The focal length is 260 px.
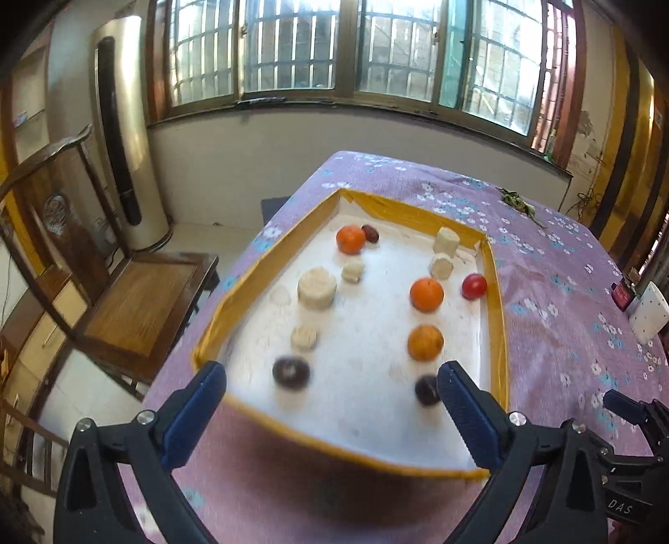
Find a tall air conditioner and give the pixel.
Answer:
(126, 138)

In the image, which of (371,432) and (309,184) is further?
(309,184)

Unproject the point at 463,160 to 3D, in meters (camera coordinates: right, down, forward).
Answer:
(0.689, -0.657, 1.084)

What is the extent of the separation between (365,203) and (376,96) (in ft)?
3.81

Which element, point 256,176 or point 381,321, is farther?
point 256,176

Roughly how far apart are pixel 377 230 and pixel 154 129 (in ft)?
6.07

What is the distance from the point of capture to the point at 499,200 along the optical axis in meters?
0.53

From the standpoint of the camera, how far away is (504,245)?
14.51 inches

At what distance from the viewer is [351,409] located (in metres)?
0.18

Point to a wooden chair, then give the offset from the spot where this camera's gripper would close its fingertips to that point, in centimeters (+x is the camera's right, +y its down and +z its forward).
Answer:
(138, 301), offset (-54.1, 0.3, 44.8)

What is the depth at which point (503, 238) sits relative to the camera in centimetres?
38.7

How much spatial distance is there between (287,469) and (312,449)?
24 mm

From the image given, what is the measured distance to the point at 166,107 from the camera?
46.70 inches

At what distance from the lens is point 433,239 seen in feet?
1.14

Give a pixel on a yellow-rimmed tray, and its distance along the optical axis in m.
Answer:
(500, 318), 0.205 m

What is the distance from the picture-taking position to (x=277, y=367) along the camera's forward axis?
17.6cm

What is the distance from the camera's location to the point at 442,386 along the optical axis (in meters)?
0.10

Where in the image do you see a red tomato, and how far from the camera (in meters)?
[473, 286], 0.257 meters

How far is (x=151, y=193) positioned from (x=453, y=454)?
74.96 inches

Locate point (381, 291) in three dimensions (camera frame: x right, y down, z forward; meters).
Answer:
(0.053, 0.004, 0.267)

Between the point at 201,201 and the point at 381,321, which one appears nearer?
the point at 381,321
